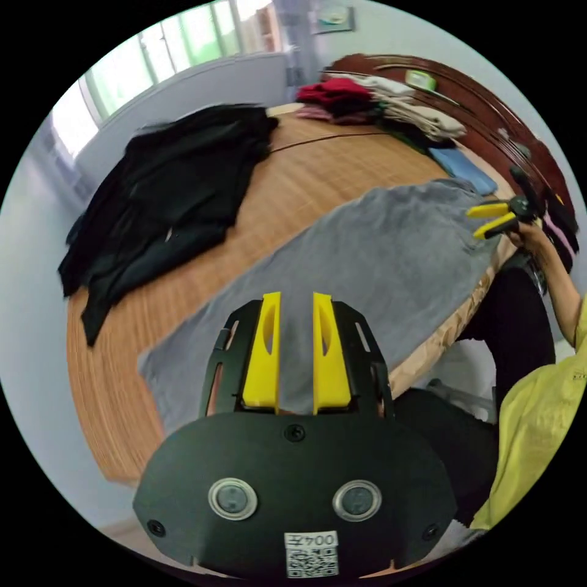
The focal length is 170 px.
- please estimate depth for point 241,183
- 23 inches.
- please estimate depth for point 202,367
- 15 inches.
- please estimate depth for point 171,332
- 16 inches.
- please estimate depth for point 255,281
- 17 inches.
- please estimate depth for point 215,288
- 18 inches.
